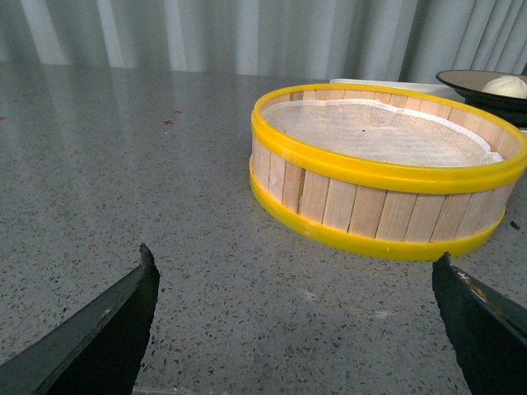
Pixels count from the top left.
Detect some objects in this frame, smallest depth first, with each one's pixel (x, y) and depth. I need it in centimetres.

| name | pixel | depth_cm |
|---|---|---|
| yellow bamboo steamer basket | [367, 207] | 20.5 |
| white bun | [505, 85] | 40.3 |

